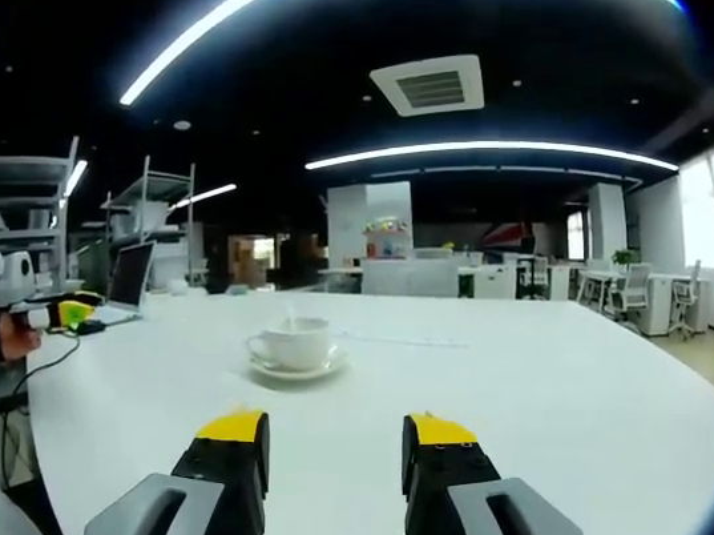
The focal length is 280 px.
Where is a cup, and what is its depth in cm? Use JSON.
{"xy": [297, 345], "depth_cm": 36.0}
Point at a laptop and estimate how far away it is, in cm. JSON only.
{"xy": [132, 269], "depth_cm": 80.8}
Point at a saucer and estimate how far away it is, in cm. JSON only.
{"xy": [335, 361], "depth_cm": 41.7}
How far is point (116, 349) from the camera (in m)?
0.444
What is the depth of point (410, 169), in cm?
484.9
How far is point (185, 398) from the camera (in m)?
0.295
